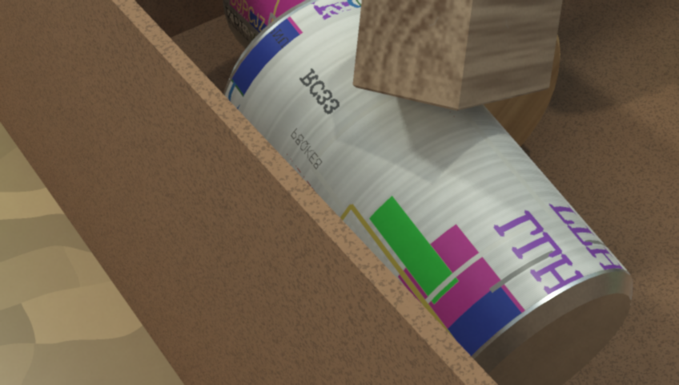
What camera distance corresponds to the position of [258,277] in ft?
0.890

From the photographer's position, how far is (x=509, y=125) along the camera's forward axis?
0.448 metres

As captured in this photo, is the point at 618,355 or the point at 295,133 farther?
the point at 618,355

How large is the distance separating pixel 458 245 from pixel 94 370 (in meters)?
0.160

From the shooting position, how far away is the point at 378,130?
1.092 feet

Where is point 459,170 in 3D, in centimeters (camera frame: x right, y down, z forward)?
(3.2, -0.6, 32.5)

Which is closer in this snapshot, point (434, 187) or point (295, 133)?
point (434, 187)

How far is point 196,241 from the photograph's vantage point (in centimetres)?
30.7

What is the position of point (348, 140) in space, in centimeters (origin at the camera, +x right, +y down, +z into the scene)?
(0.2, -1.4, 33.5)

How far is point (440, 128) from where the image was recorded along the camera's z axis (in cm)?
33.2

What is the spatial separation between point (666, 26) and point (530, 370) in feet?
0.803

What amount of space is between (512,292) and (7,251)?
22.8 centimetres

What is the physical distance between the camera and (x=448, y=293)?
31.2 cm

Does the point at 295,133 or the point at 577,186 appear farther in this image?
the point at 577,186

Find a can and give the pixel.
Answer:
(436, 201)

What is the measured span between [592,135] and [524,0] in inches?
6.39

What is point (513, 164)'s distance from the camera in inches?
13.06

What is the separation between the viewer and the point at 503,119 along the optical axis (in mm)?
444
